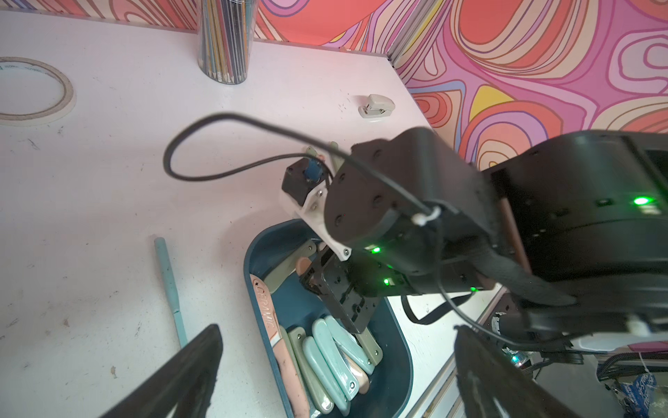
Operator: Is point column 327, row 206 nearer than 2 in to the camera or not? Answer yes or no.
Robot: no
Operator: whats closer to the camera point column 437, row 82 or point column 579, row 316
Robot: point column 579, row 316
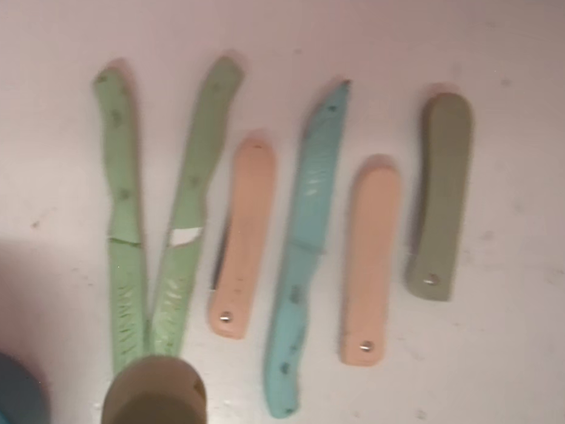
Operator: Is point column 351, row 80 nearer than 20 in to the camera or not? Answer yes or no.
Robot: yes
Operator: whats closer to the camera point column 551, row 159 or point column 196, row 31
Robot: point column 196, row 31
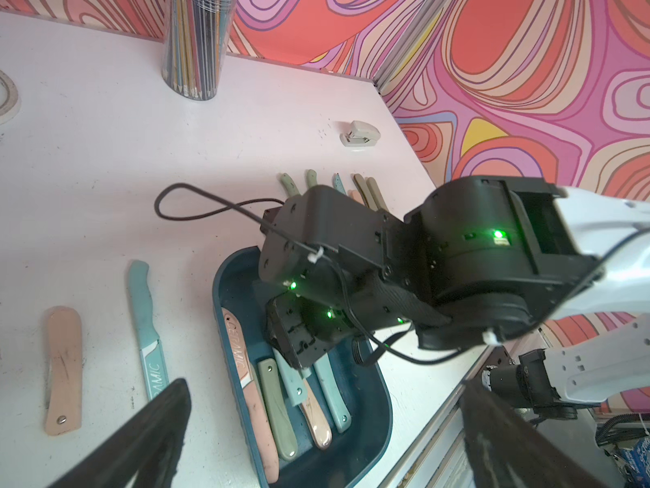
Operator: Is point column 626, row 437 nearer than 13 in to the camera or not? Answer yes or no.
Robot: no
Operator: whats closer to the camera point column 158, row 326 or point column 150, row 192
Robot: point column 158, row 326
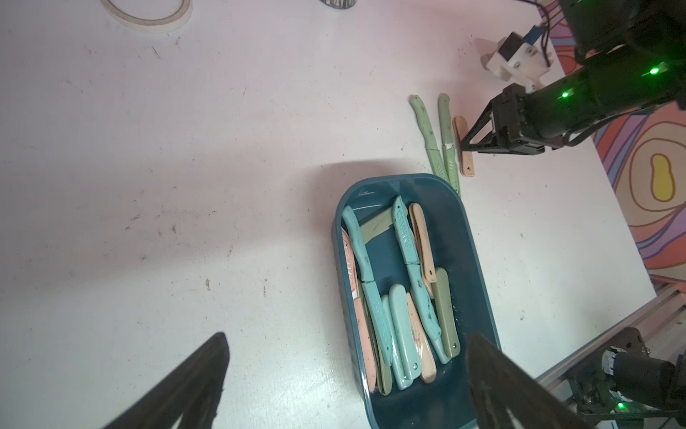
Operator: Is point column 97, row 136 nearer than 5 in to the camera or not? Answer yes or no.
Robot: no
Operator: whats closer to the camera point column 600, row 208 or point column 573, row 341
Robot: point column 573, row 341
